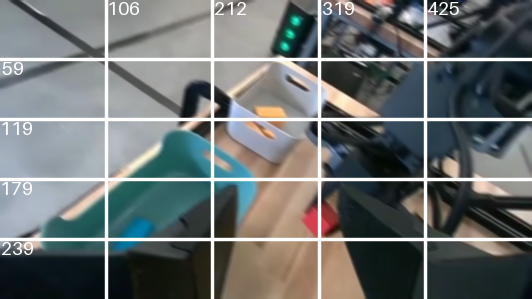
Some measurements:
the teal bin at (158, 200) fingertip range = 303mm
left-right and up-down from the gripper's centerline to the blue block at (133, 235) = left 167mm and down 141mm
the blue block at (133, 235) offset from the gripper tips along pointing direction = 163mm
